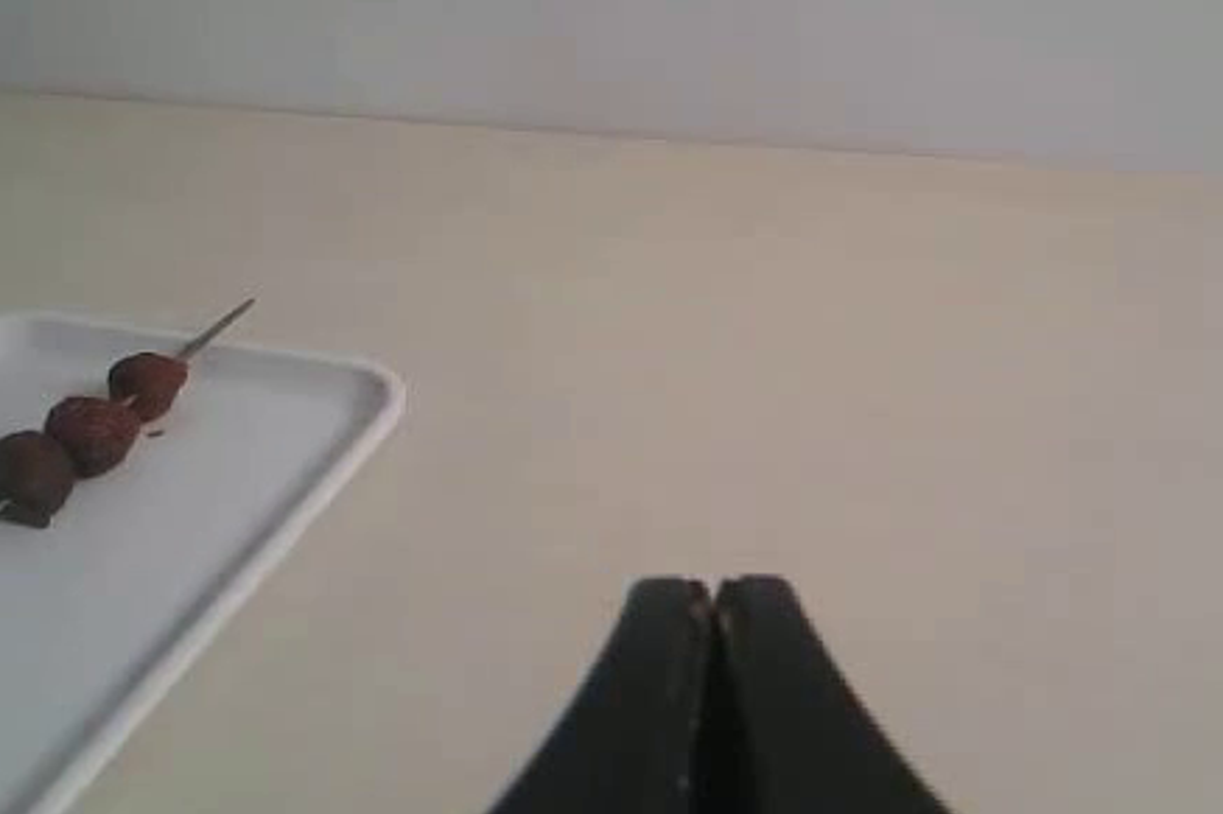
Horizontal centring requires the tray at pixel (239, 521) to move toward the right.
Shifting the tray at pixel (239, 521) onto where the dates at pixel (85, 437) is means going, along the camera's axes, 55mm to the left, 26mm up and 13mm forward.
